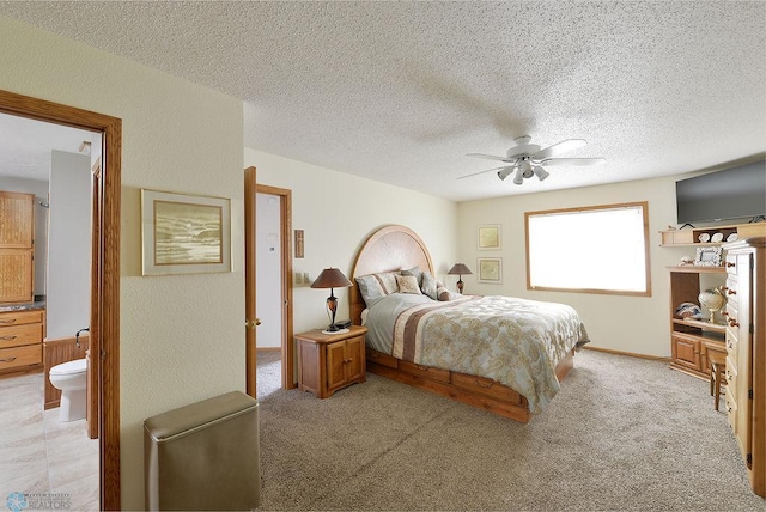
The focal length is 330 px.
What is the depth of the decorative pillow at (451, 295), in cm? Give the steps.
Edges: (436, 295), (462, 295)
True size: about 37.7 cm
Apparent size = 462 - 436 = 26 px
Distance = focal length * true size / apparent size = 330 * 37.7 / 26 = 478.5 cm
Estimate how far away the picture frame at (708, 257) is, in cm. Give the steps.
Edges: (695, 257), (722, 257)
True size: about 32.4 cm
Apparent size = 722 - 695 = 27 px
Distance = focal length * true size / apparent size = 330 * 32.4 / 27 = 396.0 cm
